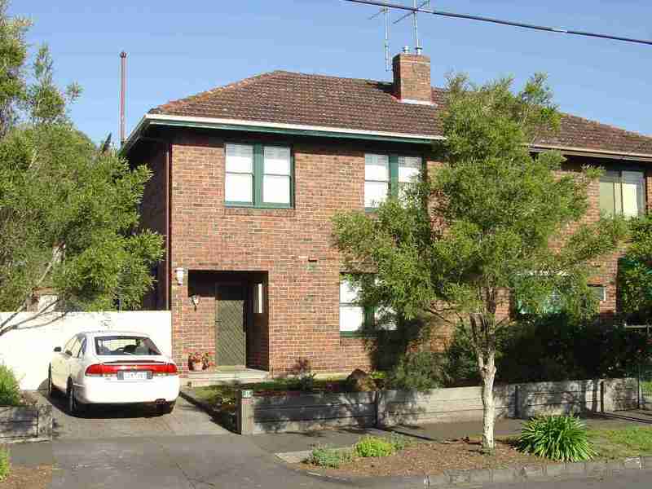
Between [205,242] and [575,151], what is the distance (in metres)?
9.72

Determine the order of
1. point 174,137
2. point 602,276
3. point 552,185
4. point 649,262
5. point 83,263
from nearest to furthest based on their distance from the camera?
point 83,263
point 552,185
point 649,262
point 174,137
point 602,276

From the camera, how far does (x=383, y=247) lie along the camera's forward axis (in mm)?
10555

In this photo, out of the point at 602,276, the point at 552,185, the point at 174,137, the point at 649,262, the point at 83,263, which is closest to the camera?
the point at 83,263

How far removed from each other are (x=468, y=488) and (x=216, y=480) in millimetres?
3050

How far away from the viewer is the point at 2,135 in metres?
9.52

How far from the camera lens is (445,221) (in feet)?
36.3

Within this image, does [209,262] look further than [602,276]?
No

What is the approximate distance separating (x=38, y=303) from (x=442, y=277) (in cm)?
586

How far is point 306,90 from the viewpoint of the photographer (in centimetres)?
2073

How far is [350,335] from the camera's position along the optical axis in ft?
62.8

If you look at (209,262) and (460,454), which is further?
(209,262)

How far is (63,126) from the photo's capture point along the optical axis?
31.6 feet

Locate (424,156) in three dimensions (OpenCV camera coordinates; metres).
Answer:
(2.42, -2.18, 19.92)

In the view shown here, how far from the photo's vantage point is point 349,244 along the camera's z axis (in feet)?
36.0

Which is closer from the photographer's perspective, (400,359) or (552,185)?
(552,185)

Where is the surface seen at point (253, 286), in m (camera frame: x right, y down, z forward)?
(-1.74, 1.00, 19.31)

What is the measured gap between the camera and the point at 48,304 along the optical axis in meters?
9.76

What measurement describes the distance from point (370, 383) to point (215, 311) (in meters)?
5.22

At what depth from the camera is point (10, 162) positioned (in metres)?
9.02

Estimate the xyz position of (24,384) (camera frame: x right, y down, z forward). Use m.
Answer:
(-6.19, 2.87, 16.58)

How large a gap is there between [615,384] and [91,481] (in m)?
10.1

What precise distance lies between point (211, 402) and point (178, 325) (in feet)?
10.7
